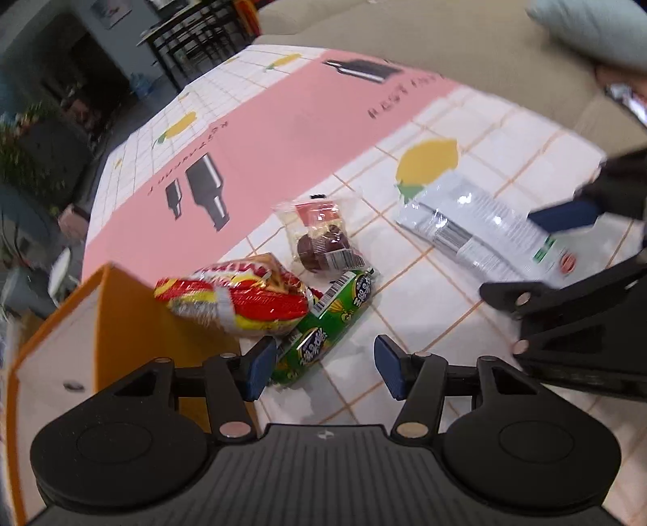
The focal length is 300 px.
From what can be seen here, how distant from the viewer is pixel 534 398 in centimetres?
6.2

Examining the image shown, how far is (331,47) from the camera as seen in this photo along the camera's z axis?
1.459 feet

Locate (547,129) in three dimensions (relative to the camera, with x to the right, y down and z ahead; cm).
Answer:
(20.2, -12.8, 19.7)

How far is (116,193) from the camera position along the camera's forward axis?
48.4cm

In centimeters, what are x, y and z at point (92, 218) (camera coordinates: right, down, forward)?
(-49.3, -11.1, 49.3)

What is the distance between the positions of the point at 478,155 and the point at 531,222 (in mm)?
83

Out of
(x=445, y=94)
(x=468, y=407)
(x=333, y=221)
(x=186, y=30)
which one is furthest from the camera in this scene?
(x=186, y=30)

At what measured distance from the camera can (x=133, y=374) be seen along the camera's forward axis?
0.251 feet

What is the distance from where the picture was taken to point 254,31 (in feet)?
6.302

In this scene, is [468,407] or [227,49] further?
[227,49]

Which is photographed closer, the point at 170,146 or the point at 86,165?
the point at 170,146

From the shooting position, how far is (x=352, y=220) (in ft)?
0.749

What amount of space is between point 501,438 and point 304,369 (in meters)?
0.132

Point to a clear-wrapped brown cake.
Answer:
[322,242]

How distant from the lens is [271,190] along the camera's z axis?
0.282 meters

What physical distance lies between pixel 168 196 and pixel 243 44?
10.119 feet

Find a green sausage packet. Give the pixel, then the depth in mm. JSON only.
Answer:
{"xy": [328, 324], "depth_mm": 171}

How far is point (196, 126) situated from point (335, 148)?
13.14 inches

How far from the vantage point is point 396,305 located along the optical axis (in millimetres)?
184

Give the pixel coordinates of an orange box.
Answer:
(61, 352)
